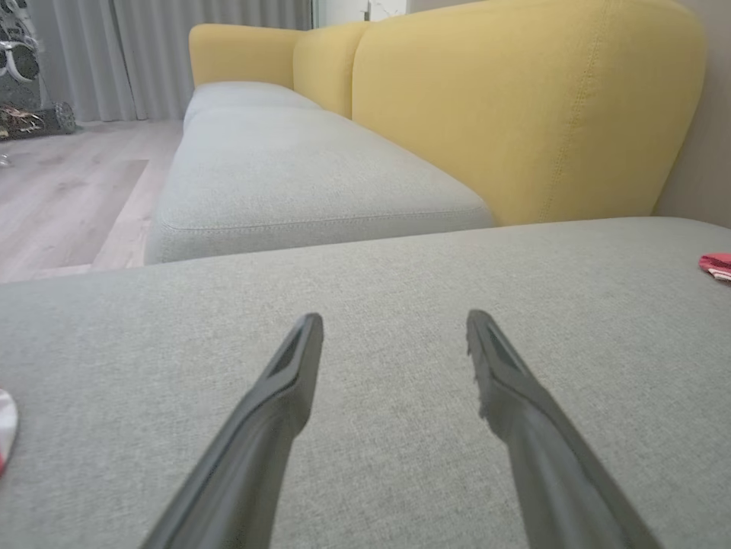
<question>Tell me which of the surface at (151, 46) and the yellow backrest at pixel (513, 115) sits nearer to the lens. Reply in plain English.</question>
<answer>the yellow backrest at pixel (513, 115)</answer>
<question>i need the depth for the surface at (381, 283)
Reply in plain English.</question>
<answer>The camera is 0.301m from the surface at (381, 283).</answer>
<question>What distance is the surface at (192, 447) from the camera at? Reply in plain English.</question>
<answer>That's 0.170m.</answer>
